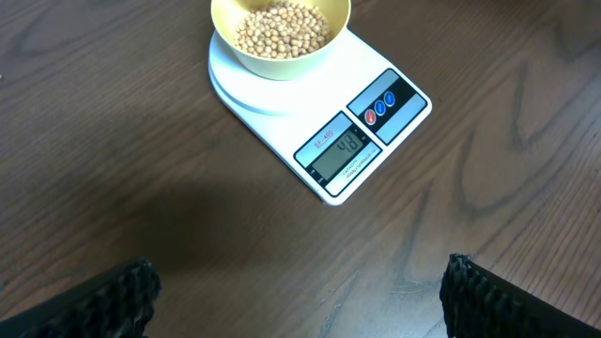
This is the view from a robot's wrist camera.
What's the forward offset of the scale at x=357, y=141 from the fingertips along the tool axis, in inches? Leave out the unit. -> 7.8
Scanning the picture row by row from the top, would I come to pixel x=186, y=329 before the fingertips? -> no
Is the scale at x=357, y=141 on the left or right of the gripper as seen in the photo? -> right
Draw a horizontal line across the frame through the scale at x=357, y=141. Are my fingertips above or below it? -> below
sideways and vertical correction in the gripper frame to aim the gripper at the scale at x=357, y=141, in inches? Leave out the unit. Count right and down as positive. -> [2.0, 1.2]
